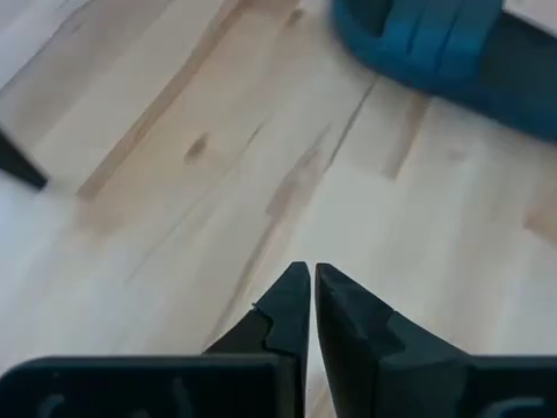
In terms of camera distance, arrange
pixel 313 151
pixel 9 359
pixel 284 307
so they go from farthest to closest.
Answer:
pixel 313 151 > pixel 9 359 > pixel 284 307

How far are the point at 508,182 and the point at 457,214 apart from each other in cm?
5.6

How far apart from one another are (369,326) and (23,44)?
33.3 cm

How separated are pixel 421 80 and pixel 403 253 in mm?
139

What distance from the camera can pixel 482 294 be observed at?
0.24 m

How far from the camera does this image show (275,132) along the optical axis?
276mm

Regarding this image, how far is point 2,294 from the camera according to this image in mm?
206

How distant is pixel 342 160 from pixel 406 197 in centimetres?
5.2

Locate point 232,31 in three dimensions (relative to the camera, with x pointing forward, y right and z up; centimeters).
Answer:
(31.6, -3.8, 14.9)

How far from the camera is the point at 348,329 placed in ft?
0.23

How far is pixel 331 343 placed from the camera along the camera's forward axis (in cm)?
8.3

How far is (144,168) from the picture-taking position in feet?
0.82

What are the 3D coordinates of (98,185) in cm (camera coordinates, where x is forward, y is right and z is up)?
(24.1, -11.6, 1.5)

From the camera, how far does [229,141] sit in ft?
0.88

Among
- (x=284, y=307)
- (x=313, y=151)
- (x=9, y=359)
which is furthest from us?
(x=313, y=151)

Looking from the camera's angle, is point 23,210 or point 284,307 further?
point 23,210

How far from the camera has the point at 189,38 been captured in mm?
307

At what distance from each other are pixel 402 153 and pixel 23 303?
26.4cm

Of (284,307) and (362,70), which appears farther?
(362,70)

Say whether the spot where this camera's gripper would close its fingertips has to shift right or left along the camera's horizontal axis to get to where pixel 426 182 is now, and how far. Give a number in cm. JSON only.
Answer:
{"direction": "right", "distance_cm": 9.8}

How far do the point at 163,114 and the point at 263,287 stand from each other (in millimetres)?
144

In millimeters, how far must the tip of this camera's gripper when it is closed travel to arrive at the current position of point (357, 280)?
135

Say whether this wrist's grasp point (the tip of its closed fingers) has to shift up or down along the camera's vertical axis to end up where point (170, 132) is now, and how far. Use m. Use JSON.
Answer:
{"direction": "up", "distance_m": 0.074}

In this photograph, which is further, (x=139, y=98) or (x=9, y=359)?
(x=139, y=98)

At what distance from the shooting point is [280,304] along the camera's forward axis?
0.08 m

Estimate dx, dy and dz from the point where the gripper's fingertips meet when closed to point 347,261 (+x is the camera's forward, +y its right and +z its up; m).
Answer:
(0.131, 0.034, -0.013)

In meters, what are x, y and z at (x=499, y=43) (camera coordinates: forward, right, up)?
(0.316, 0.187, 0.140)
